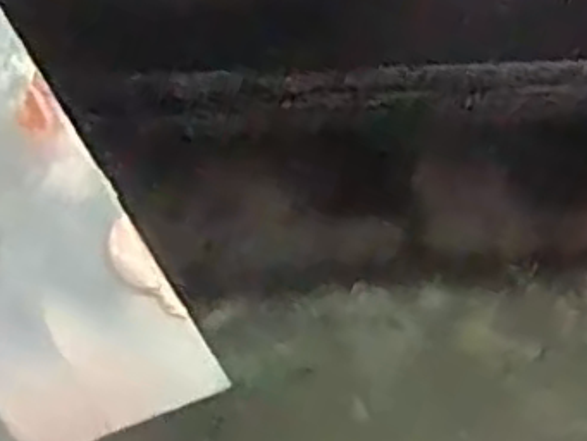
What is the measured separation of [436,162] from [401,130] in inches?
1.82

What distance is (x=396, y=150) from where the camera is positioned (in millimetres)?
953

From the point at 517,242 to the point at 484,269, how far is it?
0.040 meters

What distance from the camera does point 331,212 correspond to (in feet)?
3.121

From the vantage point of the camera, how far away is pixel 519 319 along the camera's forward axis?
963 mm

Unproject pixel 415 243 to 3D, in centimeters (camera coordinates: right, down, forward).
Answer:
(11.4, 2.3, 97.4)

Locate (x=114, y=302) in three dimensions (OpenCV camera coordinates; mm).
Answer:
(-61, 28, 346)

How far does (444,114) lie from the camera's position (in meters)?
0.954

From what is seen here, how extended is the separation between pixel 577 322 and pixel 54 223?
0.698 meters

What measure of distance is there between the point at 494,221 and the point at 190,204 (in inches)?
11.49

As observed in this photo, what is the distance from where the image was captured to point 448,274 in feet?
3.216

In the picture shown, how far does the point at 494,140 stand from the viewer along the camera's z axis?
96.9 centimetres

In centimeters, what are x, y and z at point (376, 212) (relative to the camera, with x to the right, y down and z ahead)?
(7.6, -0.6, 96.2)

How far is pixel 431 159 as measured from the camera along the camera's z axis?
96.2 centimetres

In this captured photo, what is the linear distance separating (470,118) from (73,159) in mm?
661

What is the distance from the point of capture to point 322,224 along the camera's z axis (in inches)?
37.48

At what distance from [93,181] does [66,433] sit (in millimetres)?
86

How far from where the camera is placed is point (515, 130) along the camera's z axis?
3.185ft
